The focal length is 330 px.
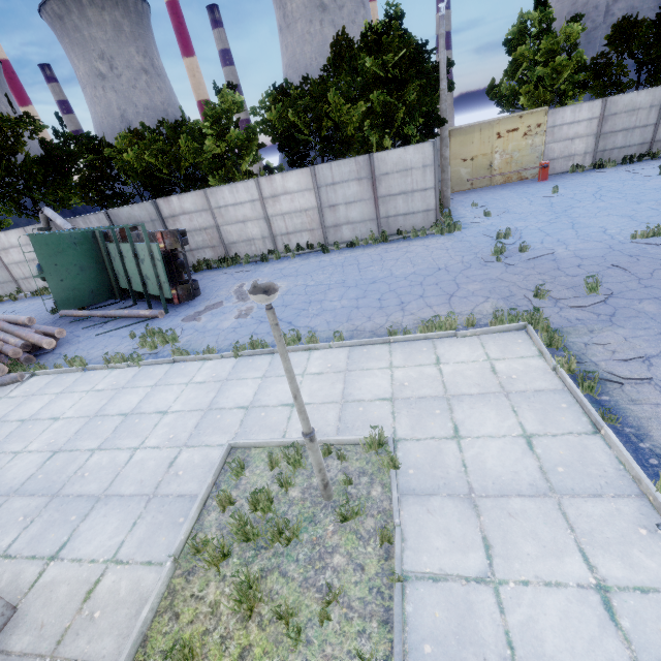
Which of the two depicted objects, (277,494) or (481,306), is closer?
(277,494)

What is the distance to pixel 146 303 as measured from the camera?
47.9 ft

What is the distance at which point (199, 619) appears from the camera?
3828 mm

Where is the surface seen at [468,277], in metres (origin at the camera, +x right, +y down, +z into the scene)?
(4.37, -1.69, 10.48)

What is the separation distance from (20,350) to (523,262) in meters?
16.8

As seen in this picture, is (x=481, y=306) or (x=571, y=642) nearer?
(x=571, y=642)

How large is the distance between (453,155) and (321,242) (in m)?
12.0

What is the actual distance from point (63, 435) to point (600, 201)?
2091 centimetres

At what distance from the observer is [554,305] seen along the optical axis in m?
8.12

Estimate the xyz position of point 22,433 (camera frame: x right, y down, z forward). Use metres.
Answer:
(-7.24, 2.41, 7.76)

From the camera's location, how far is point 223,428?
6.57 m

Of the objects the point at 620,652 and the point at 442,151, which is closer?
the point at 620,652

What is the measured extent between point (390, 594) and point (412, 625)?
336mm

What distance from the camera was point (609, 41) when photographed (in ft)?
66.8

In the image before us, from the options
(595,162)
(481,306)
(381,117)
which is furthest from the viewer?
(595,162)

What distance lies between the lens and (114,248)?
14.2 meters

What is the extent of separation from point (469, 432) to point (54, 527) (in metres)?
6.86

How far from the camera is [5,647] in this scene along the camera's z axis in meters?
3.96

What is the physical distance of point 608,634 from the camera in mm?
3088

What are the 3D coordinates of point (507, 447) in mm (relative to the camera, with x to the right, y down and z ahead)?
(2669, 1767, 4980)

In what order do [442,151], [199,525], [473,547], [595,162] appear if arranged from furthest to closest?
1. [595,162]
2. [442,151]
3. [199,525]
4. [473,547]

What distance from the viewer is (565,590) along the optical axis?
3.42 metres

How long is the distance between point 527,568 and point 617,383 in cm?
378
